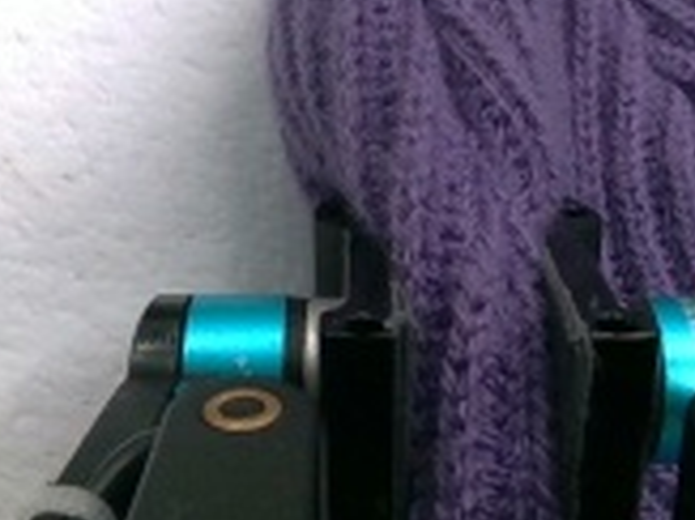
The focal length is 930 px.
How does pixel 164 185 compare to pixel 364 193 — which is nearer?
pixel 364 193

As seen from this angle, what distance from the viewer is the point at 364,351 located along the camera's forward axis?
0.08 meters

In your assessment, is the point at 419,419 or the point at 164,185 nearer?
the point at 419,419

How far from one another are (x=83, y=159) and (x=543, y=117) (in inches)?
2.33

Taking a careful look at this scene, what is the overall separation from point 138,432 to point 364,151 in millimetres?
36

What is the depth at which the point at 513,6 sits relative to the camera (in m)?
0.10

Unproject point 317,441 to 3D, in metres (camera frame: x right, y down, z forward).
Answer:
(-0.002, 0.013, 0.069)

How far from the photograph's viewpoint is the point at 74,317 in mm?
112

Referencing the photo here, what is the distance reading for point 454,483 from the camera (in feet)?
0.28

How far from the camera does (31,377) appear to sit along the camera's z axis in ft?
0.36

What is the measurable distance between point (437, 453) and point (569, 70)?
48 mm

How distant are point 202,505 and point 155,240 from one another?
2.35 inches

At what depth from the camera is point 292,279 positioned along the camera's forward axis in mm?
111

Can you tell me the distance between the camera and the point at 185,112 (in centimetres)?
12.3

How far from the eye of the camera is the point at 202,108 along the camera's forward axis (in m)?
0.12

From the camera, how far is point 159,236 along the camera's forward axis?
117 millimetres

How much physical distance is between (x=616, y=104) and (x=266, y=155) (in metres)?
0.04

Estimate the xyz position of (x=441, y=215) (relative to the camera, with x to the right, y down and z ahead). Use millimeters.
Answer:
(9, -4, 90)

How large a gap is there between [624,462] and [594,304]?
1.4 cm

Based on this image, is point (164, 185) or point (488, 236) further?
point (164, 185)

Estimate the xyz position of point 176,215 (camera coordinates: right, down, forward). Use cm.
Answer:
(-2.2, -0.6, 11.8)
